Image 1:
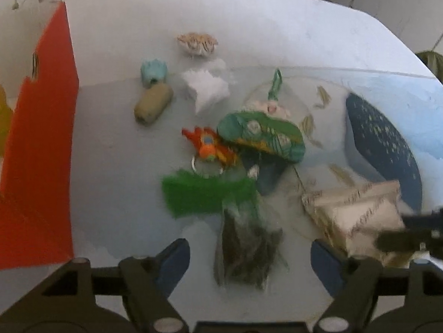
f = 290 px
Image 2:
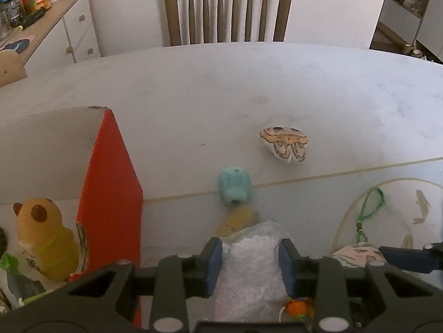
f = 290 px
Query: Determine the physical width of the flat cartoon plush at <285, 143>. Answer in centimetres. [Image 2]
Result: The flat cartoon plush at <285, 143> is roughly 4.4 cm across.
